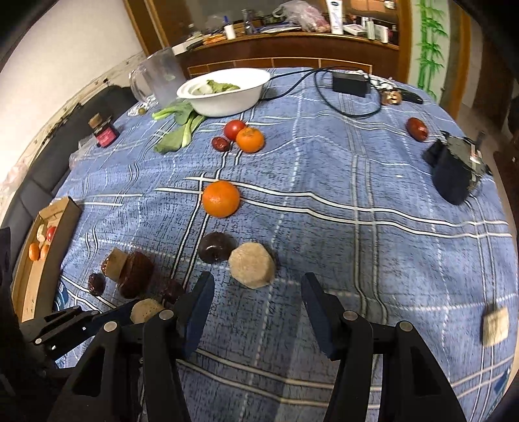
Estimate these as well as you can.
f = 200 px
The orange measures 3.4 centimetres across.
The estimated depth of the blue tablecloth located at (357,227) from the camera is 15.1 centimetres.
